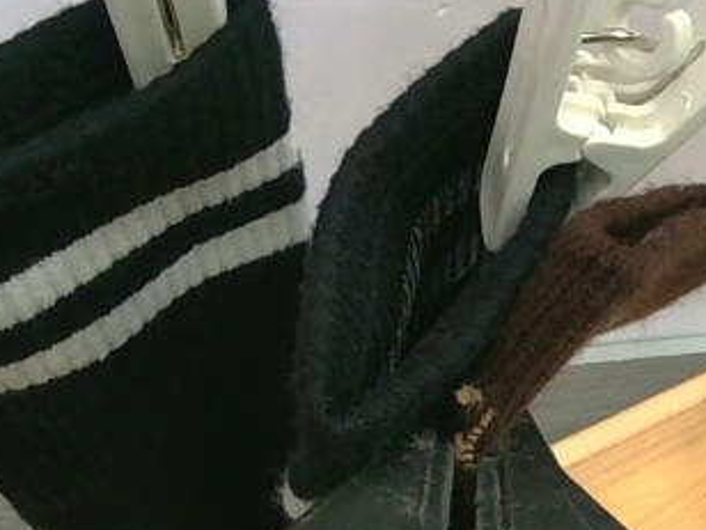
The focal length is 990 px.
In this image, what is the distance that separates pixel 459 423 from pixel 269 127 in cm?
4.5

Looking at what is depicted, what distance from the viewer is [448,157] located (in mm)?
131

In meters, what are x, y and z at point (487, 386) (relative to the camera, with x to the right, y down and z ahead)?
(0.017, 0.015, 0.125)

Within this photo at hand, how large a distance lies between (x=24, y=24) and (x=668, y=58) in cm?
37.2

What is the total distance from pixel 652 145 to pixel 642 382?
536 millimetres

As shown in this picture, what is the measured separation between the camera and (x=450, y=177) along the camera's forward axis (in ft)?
0.433

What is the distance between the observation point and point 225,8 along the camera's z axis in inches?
4.79

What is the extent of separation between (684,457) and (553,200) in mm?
493

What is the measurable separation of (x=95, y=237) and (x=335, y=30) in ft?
1.191

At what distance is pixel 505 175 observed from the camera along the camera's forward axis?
127 mm

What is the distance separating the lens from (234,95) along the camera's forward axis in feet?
0.410

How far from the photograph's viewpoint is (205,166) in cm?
12.8

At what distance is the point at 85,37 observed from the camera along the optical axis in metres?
0.123

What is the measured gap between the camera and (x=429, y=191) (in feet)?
0.428

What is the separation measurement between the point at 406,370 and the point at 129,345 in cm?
3.9

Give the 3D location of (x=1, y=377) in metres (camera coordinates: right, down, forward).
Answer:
(-0.044, 0.014, 0.131)

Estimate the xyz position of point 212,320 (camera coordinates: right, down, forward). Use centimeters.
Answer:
(-1.9, 0.8, 14.1)

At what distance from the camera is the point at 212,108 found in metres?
0.124
